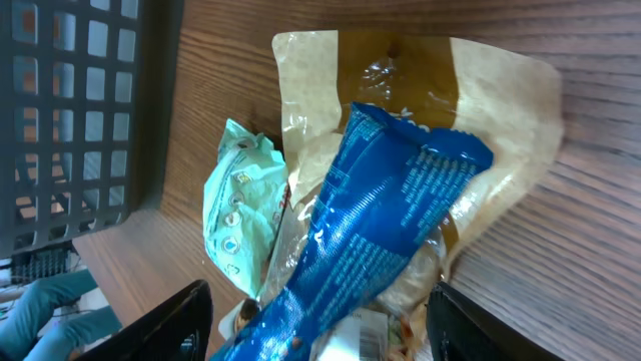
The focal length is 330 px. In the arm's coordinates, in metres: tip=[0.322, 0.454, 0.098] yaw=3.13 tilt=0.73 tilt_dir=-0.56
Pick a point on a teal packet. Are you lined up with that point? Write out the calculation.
Teal packet: pixel (245, 186)
Going straight down, the gripper lands at: (381, 262)
Gap right in the image ≈ -0.116 m
Gap up in the image ≈ 0.021 m
Image right, in the arm's axes = (cos(yaw), sin(yaw)) = (cos(3.13), sin(3.13)) = (-1.000, 0.012)
Image up, in the arm's axes = (-sin(yaw), cos(yaw)) = (-0.012, -1.000)
Move = gap right · image right + gap up · image up = -0.116 · (-1.000, 0.012) + 0.021 · (-0.012, -1.000) = (0.116, -0.022) m
New position = tip + move = (0.322, 0.454) + (0.116, -0.022) = (0.438, 0.432) m
Distance to move = √(0.116² + (-0.022)²) = 0.118 m
Lined up (within 0.02 m)? 0.118 ≥ 0.02, so no
